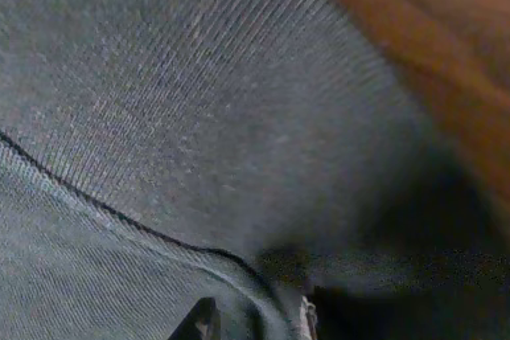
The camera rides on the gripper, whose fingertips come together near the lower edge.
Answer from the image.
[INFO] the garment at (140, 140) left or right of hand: left
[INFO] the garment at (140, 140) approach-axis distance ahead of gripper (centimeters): 3.5
